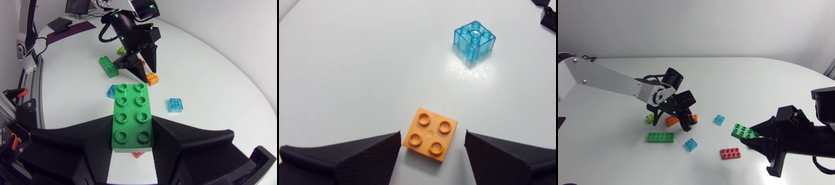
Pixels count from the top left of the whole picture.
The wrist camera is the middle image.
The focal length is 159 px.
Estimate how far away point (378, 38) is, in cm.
18.0
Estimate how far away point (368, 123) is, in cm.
13.6
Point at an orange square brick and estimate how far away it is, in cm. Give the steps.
Location: (430, 134)
Endpoints: (410, 126), (450, 142)
Apparent size = sqrt((450 - 410)**2 + (142 - 126)**2) = 43 px
Physical size ~ 3.1 cm
Distance = focal length * physical size / apparent size = 159 * 3.1 / 43 = 11.5 cm
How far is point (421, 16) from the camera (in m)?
0.191
